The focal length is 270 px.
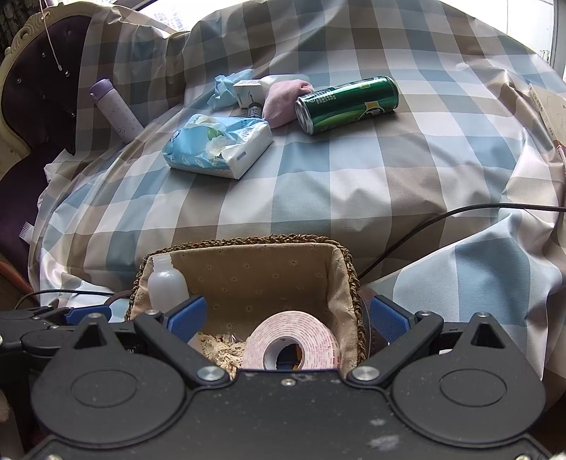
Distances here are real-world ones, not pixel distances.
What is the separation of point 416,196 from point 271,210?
0.152 metres

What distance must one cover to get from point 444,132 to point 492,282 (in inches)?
8.79

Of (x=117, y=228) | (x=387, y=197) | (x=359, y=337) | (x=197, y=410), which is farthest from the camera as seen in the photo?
(x=117, y=228)

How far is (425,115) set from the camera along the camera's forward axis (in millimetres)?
314

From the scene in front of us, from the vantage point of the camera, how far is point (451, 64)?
39.4 centimetres

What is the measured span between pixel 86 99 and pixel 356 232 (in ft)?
2.497

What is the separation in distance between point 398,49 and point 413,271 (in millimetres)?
495

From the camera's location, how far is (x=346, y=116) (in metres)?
0.314

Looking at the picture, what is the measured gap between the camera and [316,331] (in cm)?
20.9

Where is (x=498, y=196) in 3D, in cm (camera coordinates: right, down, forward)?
(23.0, -4.2, 22.1)

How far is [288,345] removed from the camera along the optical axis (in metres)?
0.230

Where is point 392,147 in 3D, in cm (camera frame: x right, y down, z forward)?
(12.5, -10.4, 28.8)

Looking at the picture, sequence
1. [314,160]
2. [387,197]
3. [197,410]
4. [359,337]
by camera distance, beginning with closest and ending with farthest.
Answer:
[197,410], [359,337], [387,197], [314,160]

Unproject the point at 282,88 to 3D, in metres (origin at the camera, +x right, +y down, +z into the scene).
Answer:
(-0.009, -0.203, 0.328)

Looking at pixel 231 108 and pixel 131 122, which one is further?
pixel 131 122

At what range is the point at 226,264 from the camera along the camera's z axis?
0.853 feet

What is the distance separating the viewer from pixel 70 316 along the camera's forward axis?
0.551 ft

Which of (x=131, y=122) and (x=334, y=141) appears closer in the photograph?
(x=334, y=141)

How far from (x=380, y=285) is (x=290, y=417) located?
207 millimetres

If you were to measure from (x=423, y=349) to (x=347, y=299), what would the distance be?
0.129 m

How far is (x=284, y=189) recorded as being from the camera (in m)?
0.289

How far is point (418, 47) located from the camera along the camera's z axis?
0.413 metres
